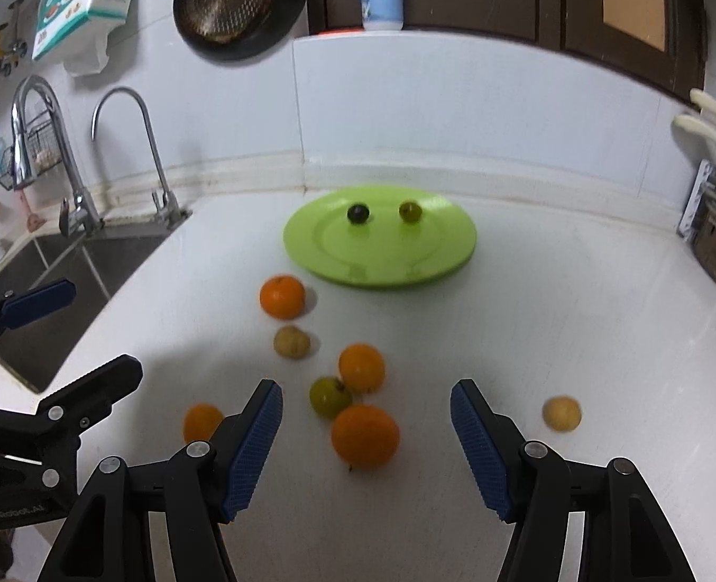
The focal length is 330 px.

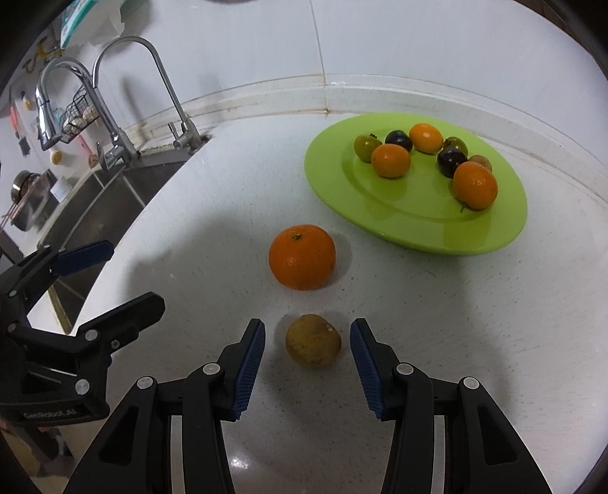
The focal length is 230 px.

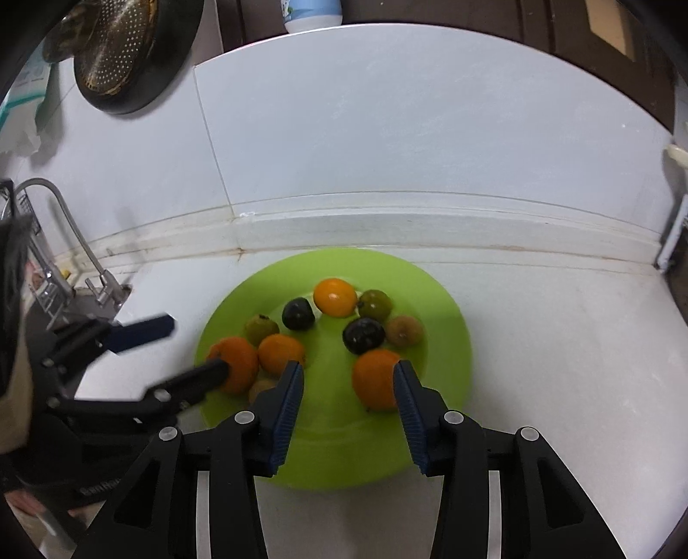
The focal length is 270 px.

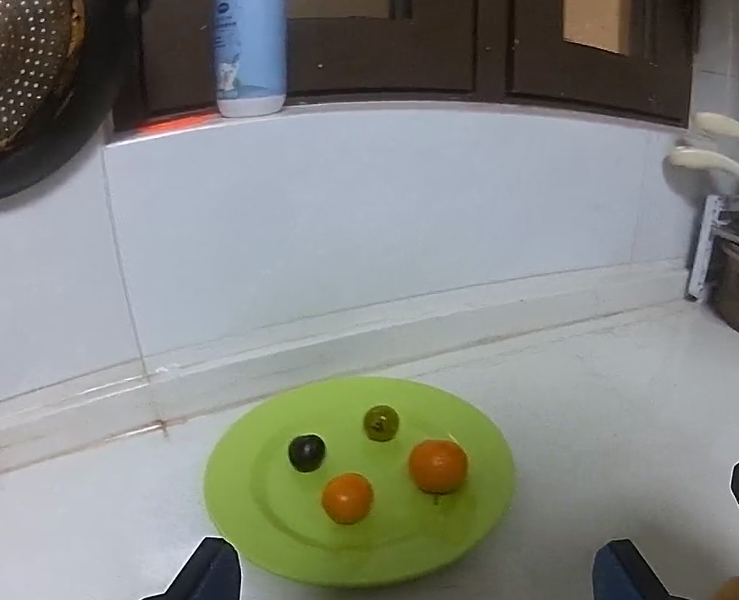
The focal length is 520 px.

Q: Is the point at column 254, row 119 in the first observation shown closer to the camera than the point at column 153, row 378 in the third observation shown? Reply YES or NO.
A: NO
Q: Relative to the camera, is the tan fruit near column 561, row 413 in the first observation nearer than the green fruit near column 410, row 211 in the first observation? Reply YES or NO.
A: YES
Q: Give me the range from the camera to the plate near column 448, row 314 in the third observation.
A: 0.199 metres
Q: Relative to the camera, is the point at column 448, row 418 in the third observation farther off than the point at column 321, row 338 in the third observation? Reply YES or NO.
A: NO
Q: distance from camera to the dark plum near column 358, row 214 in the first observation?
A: 0.384 metres
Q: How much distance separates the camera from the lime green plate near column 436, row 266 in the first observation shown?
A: 0.304 metres
